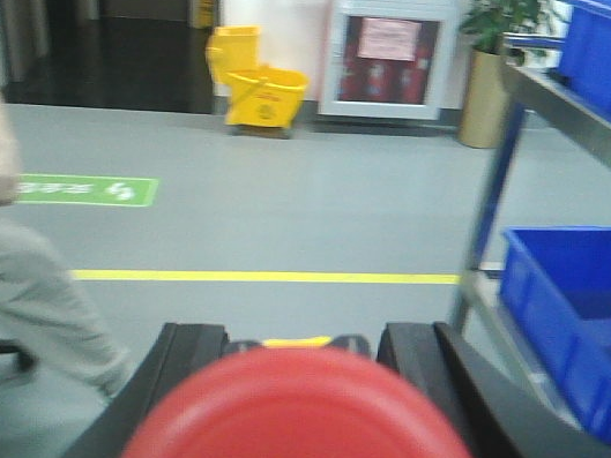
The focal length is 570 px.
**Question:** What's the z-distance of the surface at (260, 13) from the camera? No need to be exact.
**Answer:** 3.3 m.

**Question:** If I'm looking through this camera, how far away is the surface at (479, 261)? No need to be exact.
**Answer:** 1.4 m.

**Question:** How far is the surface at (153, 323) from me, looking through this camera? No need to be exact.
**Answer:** 1.8 m.

